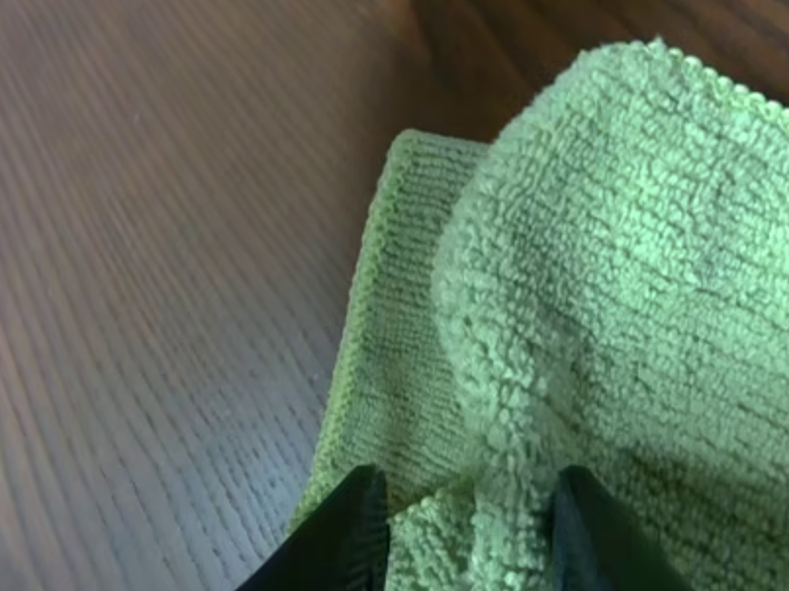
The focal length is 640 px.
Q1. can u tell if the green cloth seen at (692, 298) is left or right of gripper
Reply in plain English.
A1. Relative to the gripper, the green cloth seen at (692, 298) is on the right.

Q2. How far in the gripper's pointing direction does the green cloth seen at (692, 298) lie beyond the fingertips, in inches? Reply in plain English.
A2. Along the tool axis, the green cloth seen at (692, 298) sits beyond the tool tip by 1.4 in.

